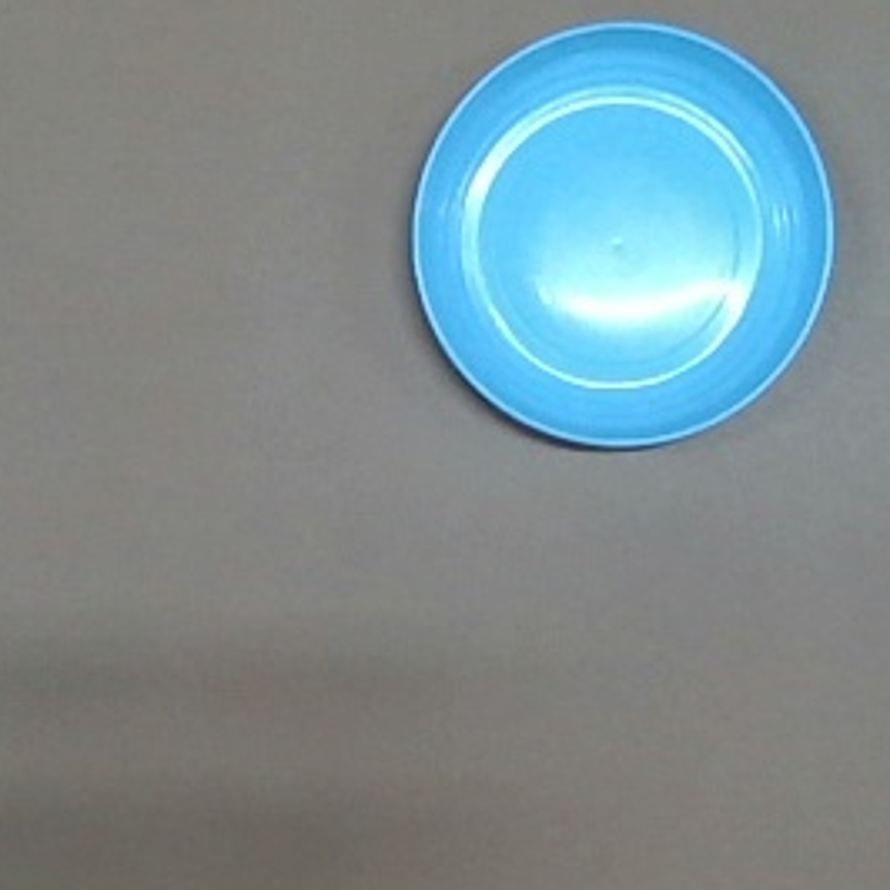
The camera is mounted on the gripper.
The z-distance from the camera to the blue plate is 24.6 in.
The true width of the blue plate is 7.7 in.
